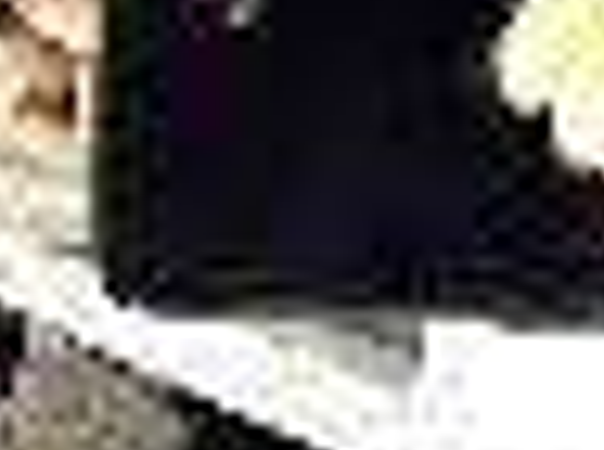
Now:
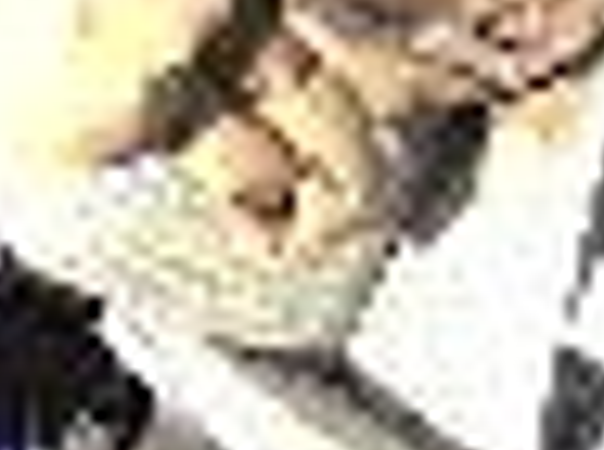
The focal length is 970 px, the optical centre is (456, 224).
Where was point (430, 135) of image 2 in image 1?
hidden
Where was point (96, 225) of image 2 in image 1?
out of view
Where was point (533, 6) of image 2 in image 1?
out of view
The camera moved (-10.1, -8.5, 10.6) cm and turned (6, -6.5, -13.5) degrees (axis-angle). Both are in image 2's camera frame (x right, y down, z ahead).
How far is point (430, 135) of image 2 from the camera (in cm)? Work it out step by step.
Match in image 1: hidden, so can't triangulate
Estimated depth ≈ 103.2 cm
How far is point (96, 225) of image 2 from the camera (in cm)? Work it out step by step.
Match in image 1: out of view, so can't triangulate
Estimated depth ≈ 91.2 cm
